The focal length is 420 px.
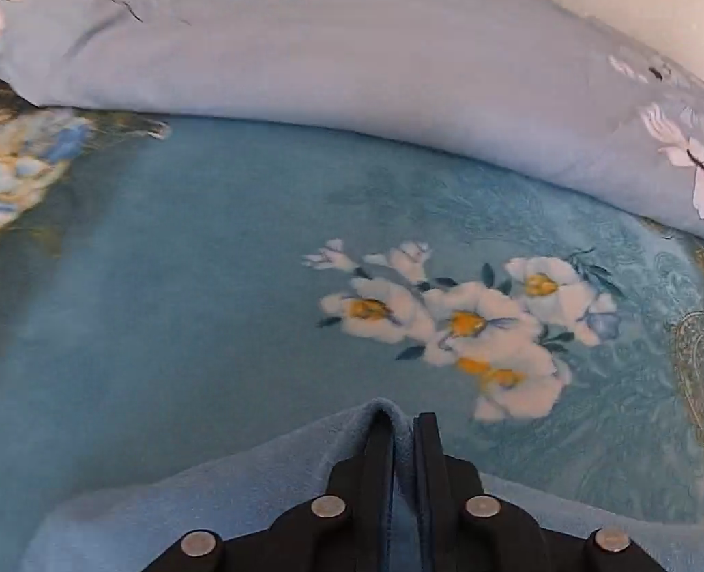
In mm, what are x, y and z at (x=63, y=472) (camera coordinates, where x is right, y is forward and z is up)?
(-162, 174, -97)

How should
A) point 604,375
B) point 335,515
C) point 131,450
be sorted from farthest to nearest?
1. point 604,375
2. point 131,450
3. point 335,515

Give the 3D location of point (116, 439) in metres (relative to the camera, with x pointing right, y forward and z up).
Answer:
(-0.130, 0.191, -0.080)

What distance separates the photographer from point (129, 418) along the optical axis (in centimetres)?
20.0

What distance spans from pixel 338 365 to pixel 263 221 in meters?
0.122

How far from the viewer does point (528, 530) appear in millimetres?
63

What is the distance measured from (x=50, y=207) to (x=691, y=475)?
1.749 ft

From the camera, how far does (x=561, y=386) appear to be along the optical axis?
0.236 m

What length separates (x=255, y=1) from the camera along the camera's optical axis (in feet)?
1.421

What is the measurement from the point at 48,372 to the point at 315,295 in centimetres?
18.2

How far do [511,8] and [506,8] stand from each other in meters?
0.015

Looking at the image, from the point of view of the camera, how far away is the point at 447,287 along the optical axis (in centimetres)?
27.7

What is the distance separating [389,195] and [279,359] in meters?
0.161

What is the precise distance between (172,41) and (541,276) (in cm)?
42.1

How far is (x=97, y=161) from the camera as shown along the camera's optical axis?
0.323 meters

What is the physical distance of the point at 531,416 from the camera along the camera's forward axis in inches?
8.78

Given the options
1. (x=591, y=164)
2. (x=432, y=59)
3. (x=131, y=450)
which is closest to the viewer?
(x=131, y=450)

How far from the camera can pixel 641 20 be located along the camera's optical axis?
1050mm

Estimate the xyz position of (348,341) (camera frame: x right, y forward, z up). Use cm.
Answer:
(-0.2, 24.6, -3.3)

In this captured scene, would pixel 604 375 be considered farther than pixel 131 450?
Yes

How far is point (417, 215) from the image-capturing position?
315mm

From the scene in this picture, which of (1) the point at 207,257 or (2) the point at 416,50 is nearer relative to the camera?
(1) the point at 207,257
